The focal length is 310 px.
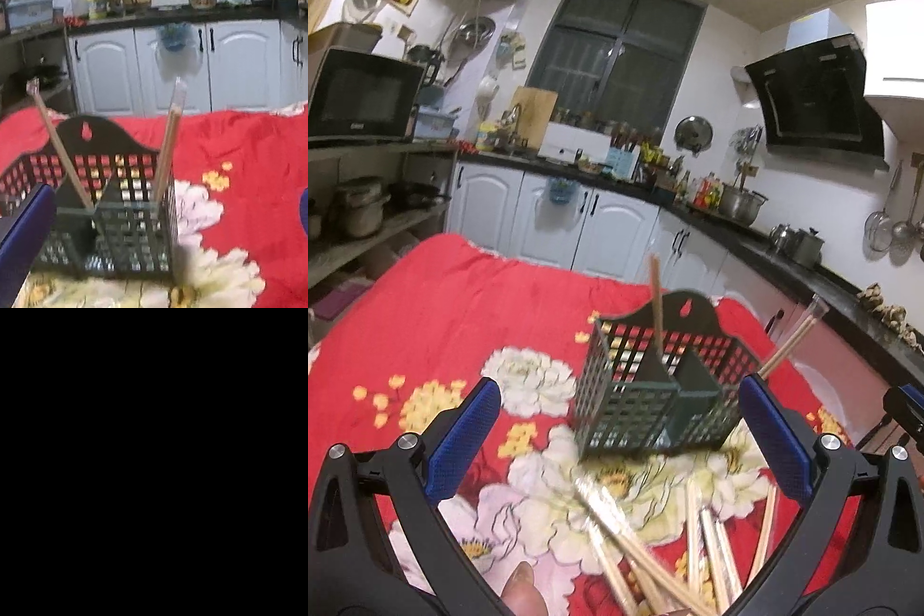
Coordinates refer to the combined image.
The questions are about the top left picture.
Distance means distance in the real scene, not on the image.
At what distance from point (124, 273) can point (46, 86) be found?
1.586 metres

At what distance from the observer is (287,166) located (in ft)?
1.443

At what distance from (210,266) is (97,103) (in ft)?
5.757

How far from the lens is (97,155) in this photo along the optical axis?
326 mm

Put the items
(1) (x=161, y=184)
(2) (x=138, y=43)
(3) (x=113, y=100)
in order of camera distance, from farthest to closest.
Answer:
(3) (x=113, y=100) → (2) (x=138, y=43) → (1) (x=161, y=184)

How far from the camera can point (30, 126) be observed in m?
0.714

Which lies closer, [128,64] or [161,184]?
[161,184]

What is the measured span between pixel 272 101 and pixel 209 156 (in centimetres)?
135.6

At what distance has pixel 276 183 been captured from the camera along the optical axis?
1.349 feet

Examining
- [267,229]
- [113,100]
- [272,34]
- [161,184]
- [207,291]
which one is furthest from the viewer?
[113,100]

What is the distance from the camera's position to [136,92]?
6.112ft

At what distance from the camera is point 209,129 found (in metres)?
0.606

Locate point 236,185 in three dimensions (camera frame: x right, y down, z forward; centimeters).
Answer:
(11.5, 4.6, 42.8)

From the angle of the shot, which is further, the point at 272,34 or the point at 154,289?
the point at 272,34

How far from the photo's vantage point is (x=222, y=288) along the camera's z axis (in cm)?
28.4

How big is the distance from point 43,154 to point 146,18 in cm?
149.5

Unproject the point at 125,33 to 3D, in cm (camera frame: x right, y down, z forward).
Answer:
(-16.9, -68.2, 169.3)

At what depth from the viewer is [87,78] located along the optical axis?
1.884 meters

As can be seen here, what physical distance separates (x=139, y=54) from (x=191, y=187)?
1.440 m

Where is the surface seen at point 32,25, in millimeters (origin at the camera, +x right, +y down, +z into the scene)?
(-683, -675, 1515)

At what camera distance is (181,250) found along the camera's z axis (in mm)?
342

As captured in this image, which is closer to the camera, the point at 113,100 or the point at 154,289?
the point at 154,289

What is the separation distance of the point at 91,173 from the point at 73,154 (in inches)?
1.12
